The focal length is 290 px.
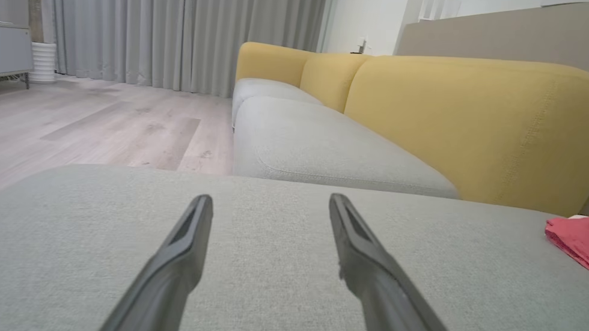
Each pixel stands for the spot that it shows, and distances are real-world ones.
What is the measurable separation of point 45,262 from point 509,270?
1.563 ft

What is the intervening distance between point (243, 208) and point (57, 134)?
165.9 cm

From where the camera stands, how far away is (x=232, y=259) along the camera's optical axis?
269mm

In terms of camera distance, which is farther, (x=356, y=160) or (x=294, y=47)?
(x=294, y=47)

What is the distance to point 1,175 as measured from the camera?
3.222 feet

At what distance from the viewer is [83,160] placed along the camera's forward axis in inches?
49.21

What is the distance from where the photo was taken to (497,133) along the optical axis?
0.765 metres

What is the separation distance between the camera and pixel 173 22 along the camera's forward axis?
3280mm

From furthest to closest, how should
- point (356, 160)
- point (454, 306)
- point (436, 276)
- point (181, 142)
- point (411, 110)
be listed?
point (181, 142), point (411, 110), point (356, 160), point (436, 276), point (454, 306)

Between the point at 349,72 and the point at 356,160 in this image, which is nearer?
the point at 356,160

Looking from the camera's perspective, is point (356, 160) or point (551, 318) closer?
point (551, 318)

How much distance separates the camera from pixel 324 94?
6.837ft

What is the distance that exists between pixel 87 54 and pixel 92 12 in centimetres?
46.4

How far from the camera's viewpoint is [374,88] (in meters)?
1.429

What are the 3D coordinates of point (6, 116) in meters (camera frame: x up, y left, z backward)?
(0.296, 1.703, -1.561)

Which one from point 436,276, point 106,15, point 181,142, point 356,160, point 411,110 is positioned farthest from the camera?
point 106,15

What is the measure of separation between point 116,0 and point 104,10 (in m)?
0.182

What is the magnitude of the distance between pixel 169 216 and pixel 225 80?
11.635 ft

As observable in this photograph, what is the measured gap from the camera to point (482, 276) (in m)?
0.319

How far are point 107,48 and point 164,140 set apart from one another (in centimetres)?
236.2

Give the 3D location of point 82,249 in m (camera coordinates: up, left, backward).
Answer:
(-0.076, 0.193, -0.244)

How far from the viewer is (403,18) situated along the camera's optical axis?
1.855 meters

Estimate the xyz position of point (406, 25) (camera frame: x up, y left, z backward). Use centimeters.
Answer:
(83.4, -66.4, -182.7)
